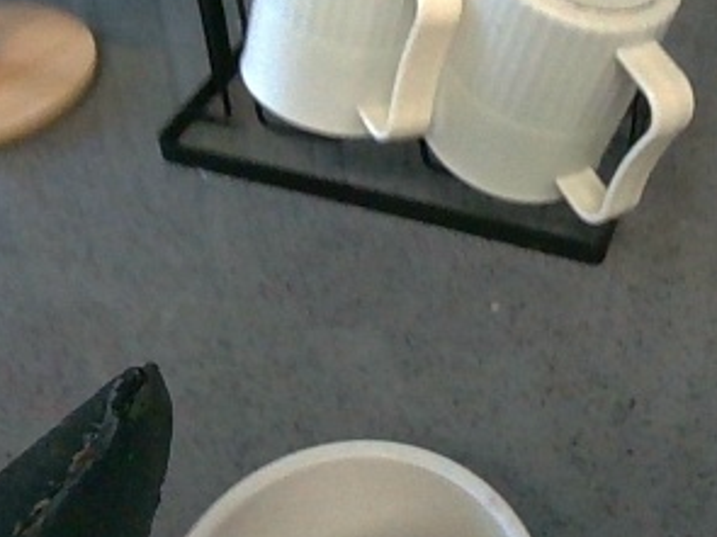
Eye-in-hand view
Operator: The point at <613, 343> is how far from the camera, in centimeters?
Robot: ~39.6 centimeters.
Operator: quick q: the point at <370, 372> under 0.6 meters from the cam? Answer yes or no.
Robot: Yes.
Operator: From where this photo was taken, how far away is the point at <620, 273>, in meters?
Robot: ~0.422 meters.
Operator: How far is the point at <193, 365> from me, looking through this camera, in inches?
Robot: ~15.9 inches.
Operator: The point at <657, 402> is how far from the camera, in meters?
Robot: ~0.375 meters.
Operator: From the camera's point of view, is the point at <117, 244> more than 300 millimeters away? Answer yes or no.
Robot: Yes.
